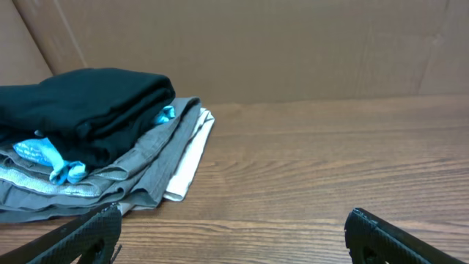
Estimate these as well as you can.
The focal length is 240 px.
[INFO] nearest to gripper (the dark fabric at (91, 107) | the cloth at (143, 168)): the cloth
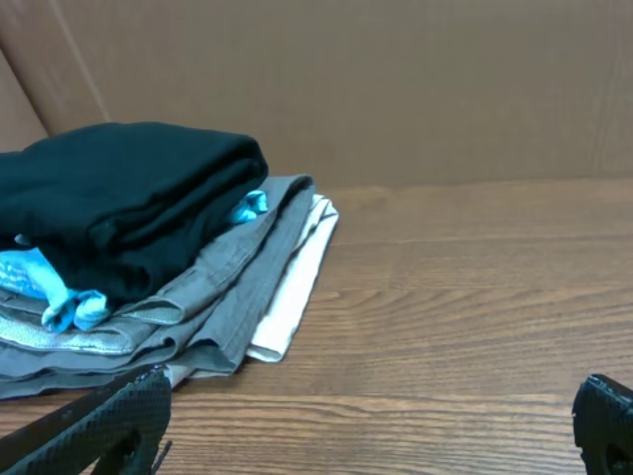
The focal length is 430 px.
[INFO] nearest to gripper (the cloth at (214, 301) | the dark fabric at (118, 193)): the cloth
